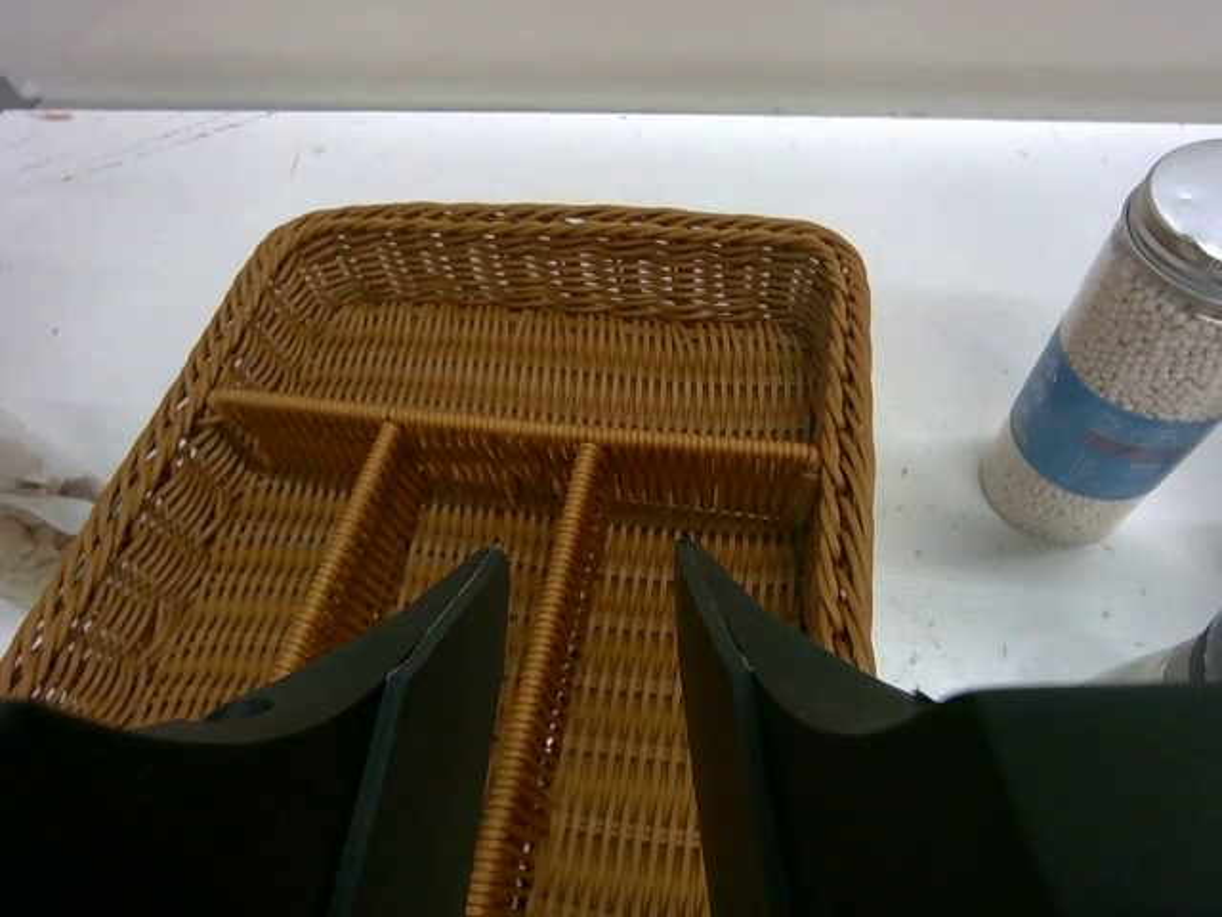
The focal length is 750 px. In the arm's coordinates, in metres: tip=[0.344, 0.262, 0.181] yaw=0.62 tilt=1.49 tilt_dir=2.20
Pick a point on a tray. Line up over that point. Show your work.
Tray: pixel (422, 383)
Spot straight below the gripper: (652, 759)
Gap right in the picture ≈ -0.108 m
Gap up in the picture ≈ 0.186 m
Picture right, in the arm's axes = (cos(yaw), sin(yaw)) = (cos(0.62), sin(0.62)) = (0.814, 0.581)
Picture up, in the arm's axes = (-sin(yaw), cos(yaw)) = (-0.581, 0.814)
Move = gap right * picture right + gap up * picture up = -0.108 * (0.814, 0.581) + 0.186 * (-0.581, 0.814) = (-0.196, 0.089) m
New position = tip + move = (0.344, 0.262) + (-0.196, 0.089) = (0.148, 0.351) m
Length of the move = sqrt((-0.196)^2 + 0.089^2) = 0.215 m
Lined up before moving (within 0.02 m)? 0.215 >= 0.02, so no
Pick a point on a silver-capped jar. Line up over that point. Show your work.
Silver-capped jar: pixel (1121, 392)
Spot straight below the gripper: (652, 759)
Gap right in the picture ≈ 0.159 m
Gap up in the picture ≈ 0.084 m
Picture right, in the arm's axes = (cos(yaw), sin(yaw)) = (cos(0.62), sin(0.62)) = (0.814, 0.581)
Picture up, in the arm's axes = (-sin(yaw), cos(yaw)) = (-0.581, 0.814)
Move = gap right * picture right + gap up * picture up = 0.159 * (0.814, 0.581) + 0.084 * (-0.581, 0.814) = (0.081, 0.161) m
New position = tip + move = (0.344, 0.262) + (0.081, 0.161) = (0.425, 0.423) m
Length of the move = sqrt(0.081^2 + 0.161^2) = 0.180 m
Lined up before moving (within 0.02 m)? 0.180 >= 0.02, so no
